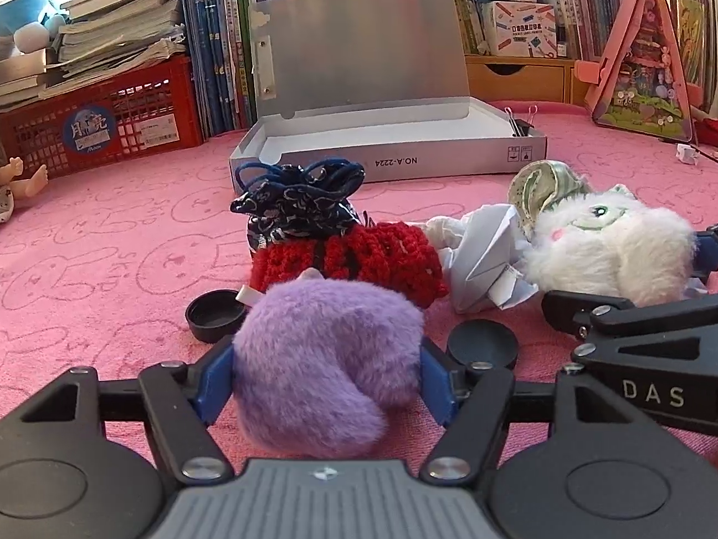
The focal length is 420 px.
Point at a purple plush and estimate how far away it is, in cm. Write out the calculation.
Pixel: (326, 354)
Edges: (234, 361), (418, 374)
Span in the image = √((418 - 234)² + (374 - 361)²) = 184 px
Actual span ≈ 6.0 cm
Depth = focal length × actual span / span in the image = 420 × 6.0 / 184 = 13.7 cm
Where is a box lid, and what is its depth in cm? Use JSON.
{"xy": [338, 48], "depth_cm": 55.9}
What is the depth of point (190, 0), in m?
0.51
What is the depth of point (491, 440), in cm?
6.7
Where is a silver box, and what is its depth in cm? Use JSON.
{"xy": [360, 76], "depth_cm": 56.9}
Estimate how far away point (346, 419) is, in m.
0.12
